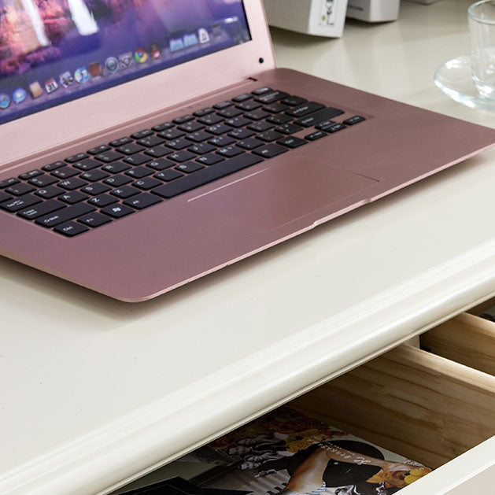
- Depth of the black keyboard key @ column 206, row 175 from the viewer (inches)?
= 37.8
